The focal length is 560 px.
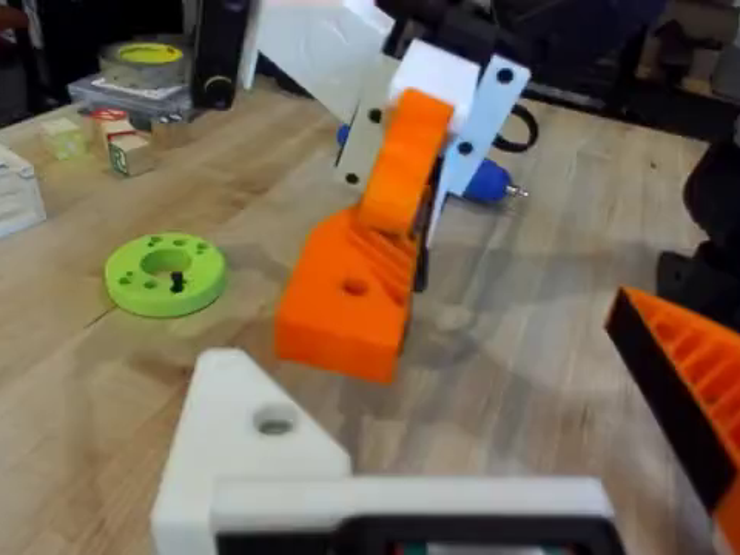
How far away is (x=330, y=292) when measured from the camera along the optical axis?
0.17 metres

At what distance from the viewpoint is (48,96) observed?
246.8 cm

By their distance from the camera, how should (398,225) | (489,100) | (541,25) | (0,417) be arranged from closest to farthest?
(398,225) < (489,100) < (541,25) < (0,417)

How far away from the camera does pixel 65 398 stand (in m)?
0.34

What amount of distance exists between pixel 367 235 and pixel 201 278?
25.8 centimetres

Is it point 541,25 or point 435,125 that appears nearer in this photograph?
point 435,125

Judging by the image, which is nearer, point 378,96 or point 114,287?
point 378,96

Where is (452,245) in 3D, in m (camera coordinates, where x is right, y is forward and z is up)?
(0.077, 0.533, 0.030)

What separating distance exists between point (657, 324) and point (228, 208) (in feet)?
1.42

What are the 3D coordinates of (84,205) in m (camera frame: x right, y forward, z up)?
(-0.264, 0.511, 0.066)

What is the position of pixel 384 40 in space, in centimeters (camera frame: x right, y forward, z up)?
(0.7, 27.4, 11.5)

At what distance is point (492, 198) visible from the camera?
1.945 ft

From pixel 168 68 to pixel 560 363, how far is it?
551mm

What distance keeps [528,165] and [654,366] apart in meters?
0.57

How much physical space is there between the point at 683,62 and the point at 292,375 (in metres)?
1.74

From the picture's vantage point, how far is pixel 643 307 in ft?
0.59

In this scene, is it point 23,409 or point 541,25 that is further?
point 23,409

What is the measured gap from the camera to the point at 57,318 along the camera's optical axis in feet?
1.28

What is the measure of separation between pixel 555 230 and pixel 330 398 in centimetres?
33.1

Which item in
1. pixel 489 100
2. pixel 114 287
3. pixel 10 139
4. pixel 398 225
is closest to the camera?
pixel 398 225

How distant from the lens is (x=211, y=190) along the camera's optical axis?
1.845 ft

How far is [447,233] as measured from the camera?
1.804 feet

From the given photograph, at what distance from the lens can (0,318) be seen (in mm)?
385
